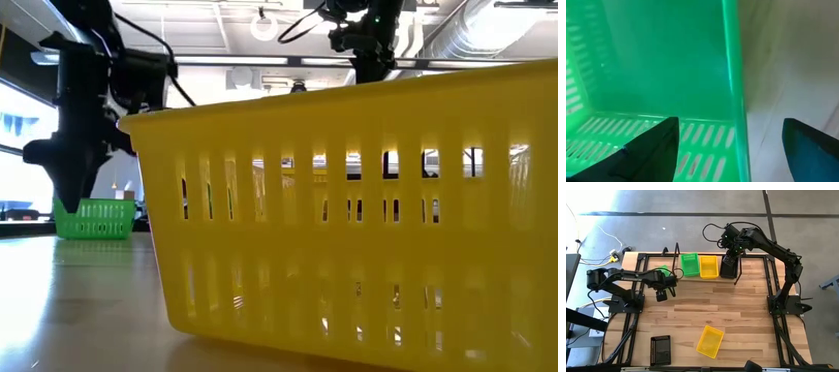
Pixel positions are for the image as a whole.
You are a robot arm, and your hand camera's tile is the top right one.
pointing at the green basket at (613, 61): required horizontal and vertical move
Answer:
Left by 0.080 m, up by 0.013 m
How far is it, along the gripper's heading, from the fingertips to the green basket at (613, 61)?
Answer:
About 0.071 m
